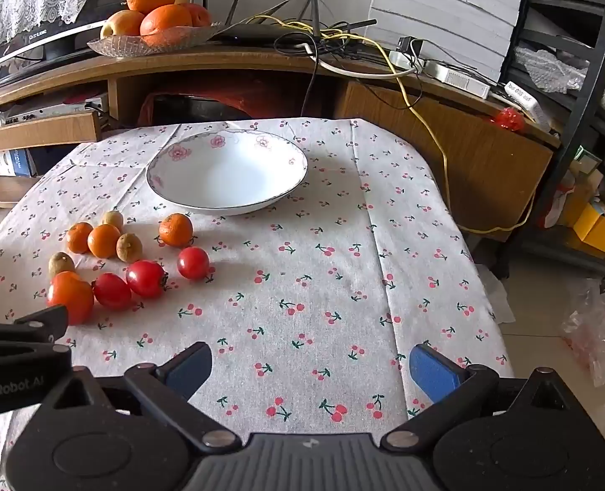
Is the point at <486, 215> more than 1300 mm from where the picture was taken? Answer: No.
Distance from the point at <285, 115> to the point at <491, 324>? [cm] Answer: Approx. 49 cm.
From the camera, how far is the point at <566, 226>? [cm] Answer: Approx. 72 cm.
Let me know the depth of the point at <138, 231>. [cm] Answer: Approx. 29 cm.
